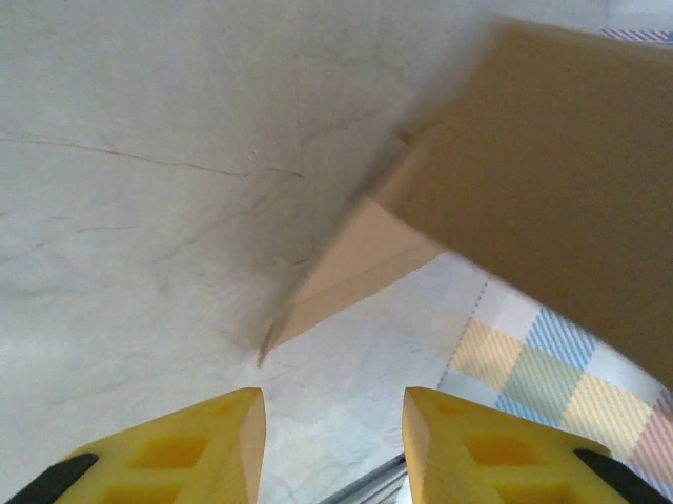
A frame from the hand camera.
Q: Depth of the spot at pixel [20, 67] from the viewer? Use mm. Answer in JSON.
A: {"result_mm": 113}
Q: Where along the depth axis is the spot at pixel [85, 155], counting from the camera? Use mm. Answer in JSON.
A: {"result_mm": 134}
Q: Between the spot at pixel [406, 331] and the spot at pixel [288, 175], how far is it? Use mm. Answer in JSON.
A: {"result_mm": 269}
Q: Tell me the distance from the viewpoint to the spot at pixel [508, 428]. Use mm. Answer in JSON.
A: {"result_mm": 70}
